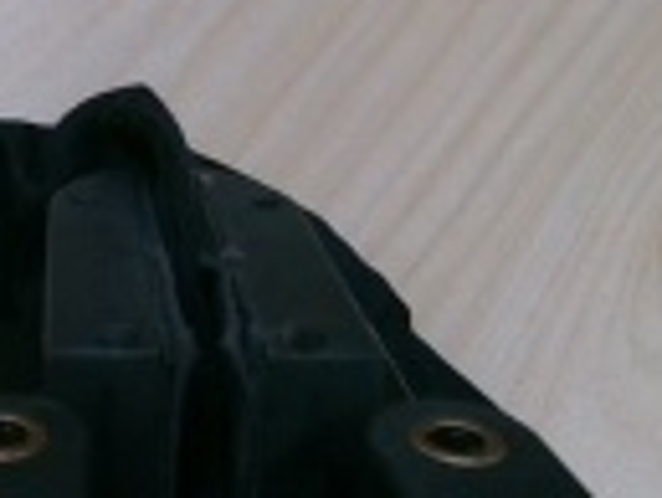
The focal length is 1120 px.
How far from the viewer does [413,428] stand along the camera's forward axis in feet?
0.259

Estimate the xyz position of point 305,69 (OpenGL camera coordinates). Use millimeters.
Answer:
(-6, 36, -228)

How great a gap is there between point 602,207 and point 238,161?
71 mm

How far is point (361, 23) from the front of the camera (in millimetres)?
236

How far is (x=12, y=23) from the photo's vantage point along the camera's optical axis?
0.215m

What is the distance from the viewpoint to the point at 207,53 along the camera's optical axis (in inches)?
8.81

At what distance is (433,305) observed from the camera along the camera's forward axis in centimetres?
21.1

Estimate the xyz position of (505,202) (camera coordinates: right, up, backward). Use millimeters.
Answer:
(32, 9, -226)

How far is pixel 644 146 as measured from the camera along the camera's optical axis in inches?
9.46

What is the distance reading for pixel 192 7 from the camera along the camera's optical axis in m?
0.228

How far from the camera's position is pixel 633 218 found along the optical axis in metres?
0.232

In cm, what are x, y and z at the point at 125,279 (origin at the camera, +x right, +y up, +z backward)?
(-1.7, -0.3, -9.2)

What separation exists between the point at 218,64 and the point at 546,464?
0.159 meters

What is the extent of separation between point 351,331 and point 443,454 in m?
0.014

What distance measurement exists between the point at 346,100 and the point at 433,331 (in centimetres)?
5.0

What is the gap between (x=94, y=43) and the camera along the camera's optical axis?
0.218 metres
